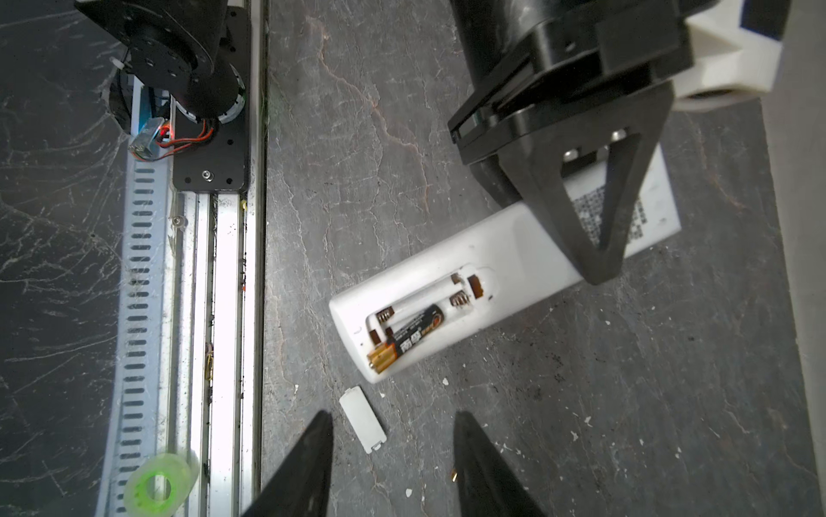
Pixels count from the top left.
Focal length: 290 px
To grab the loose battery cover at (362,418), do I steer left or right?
left
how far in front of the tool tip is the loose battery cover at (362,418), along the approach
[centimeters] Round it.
14 centimetres
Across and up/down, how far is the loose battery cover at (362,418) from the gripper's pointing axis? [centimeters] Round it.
3 centimetres to the left; 19 centimetres down
